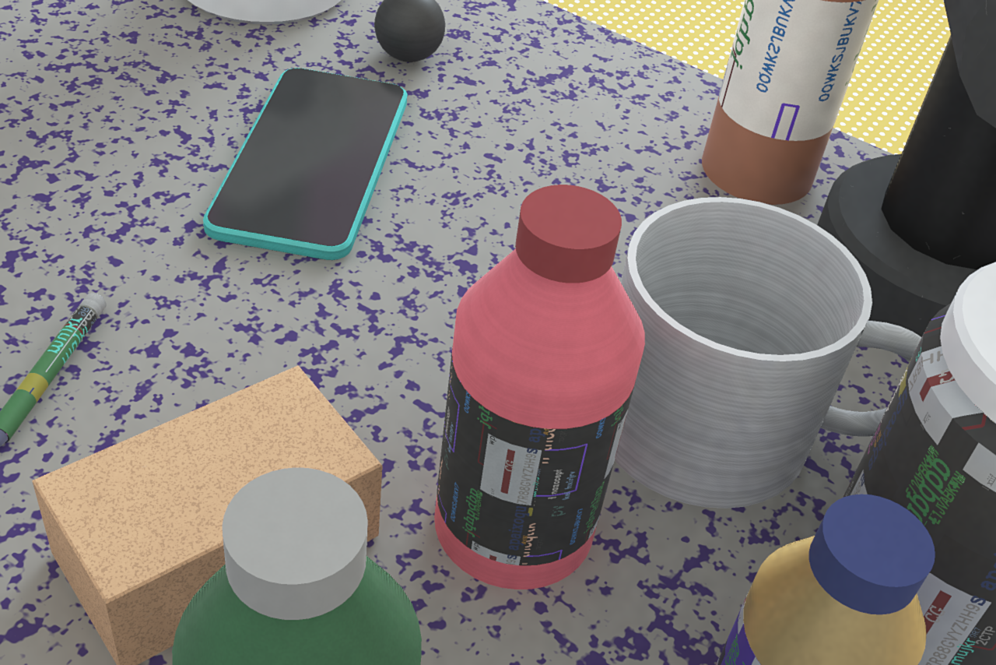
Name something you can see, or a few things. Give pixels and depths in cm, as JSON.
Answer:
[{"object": "box", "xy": [177, 498], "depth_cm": 38.6}, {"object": "mug", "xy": [752, 301], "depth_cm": 49.8}]

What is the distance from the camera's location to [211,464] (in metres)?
0.40

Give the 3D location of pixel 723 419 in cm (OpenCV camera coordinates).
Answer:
(8.2, 3.1, 42.6)

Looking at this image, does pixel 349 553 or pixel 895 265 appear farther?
pixel 895 265

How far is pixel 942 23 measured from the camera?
7.877 feet

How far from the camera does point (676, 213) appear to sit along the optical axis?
46.2 cm

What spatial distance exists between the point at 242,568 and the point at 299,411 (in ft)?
0.60

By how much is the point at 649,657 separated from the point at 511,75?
372 mm

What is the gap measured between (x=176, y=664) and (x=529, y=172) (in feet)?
1.26

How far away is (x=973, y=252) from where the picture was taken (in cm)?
52.4

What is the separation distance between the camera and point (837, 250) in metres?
0.45

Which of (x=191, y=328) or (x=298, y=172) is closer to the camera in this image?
(x=191, y=328)

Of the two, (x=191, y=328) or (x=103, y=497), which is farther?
(x=191, y=328)

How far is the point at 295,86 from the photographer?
24.69 inches

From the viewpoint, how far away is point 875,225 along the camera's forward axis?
1.791 feet

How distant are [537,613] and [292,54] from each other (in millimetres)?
379

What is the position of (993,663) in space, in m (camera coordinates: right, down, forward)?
(0.169, 0.113, 0.401)

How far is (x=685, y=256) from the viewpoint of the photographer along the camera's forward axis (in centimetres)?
48.4
